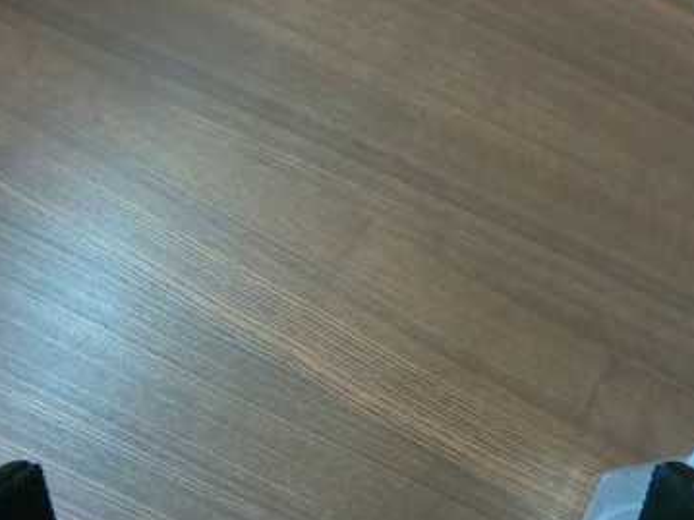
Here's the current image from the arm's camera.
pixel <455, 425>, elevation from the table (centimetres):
0.0
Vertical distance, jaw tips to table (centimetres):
24.1
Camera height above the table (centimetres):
34.2
